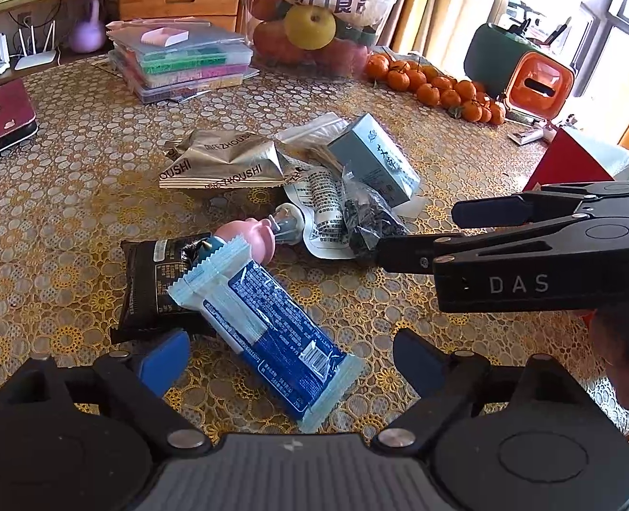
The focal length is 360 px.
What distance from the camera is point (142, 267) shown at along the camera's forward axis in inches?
6.78

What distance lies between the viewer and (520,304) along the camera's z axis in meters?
0.099

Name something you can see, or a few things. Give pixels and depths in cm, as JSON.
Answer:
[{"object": "black packet", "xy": [152, 287], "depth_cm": 16.7}, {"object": "silver pouch", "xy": [219, 163], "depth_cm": 22.4}, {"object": "blue snack packet", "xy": [276, 330], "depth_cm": 17.0}, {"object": "teal box", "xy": [375, 163], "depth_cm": 25.4}, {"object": "red box", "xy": [578, 163], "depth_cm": 25.2}]

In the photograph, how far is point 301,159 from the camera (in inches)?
12.18

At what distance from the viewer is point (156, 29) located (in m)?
0.342

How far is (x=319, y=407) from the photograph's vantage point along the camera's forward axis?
0.169 metres

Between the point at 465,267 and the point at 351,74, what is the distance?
0.445 m

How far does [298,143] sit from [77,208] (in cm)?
19.4

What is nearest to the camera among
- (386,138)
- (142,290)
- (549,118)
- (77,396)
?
(77,396)

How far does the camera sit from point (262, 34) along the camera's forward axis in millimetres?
421

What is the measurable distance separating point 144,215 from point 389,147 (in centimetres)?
18.8

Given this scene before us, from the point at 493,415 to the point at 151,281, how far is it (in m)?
0.161

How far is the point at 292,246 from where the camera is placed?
0.791 feet

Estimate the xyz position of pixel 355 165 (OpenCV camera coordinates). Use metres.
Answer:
(0.032, -0.068, 0.263)

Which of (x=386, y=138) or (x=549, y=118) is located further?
(x=549, y=118)

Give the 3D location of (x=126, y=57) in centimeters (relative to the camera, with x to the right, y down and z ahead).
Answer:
(-22.2, -23.8, 33.9)

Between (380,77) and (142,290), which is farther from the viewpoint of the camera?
(380,77)

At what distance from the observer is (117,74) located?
1.221ft
